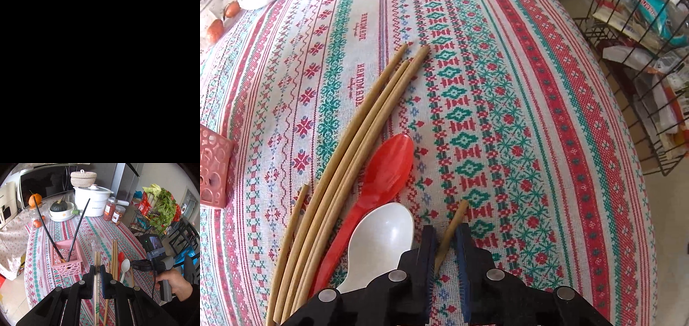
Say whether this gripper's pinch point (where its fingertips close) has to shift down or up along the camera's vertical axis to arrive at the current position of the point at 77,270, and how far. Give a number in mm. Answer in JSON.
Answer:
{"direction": "down", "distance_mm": 34}

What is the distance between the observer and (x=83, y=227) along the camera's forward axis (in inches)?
15.66

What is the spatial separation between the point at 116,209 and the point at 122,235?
15.4 centimetres

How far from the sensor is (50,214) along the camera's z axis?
1.194ft

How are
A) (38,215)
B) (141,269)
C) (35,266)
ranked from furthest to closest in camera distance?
1. (38,215)
2. (35,266)
3. (141,269)

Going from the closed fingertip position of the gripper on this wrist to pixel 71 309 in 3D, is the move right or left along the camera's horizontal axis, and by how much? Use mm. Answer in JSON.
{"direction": "left", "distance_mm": 20}

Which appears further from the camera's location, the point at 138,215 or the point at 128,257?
the point at 138,215

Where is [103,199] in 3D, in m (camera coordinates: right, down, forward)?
(0.035, -0.274, 0.376)

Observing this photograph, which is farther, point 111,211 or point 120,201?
point 120,201

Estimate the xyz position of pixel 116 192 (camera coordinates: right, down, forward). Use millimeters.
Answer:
(158, -471, 521)

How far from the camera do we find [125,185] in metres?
0.554

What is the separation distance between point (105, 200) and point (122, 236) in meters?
0.234

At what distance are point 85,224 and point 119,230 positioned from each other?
198mm

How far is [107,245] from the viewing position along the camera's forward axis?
0.351m

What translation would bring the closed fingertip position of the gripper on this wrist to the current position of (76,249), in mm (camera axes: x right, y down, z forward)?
(-60, -31, 79)

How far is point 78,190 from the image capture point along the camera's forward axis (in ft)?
1.087

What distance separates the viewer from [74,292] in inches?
2.41

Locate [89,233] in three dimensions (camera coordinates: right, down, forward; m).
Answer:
(-0.039, -0.070, 0.378)

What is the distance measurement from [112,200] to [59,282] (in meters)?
0.456

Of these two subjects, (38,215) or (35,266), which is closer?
(35,266)

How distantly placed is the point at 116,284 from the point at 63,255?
217mm

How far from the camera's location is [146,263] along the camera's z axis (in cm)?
17.8

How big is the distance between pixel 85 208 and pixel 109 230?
0.252 metres

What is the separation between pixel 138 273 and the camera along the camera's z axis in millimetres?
277

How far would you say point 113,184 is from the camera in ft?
1.579

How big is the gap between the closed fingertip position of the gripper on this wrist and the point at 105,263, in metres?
0.164

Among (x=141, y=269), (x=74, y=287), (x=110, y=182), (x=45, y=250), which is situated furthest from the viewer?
(x=110, y=182)
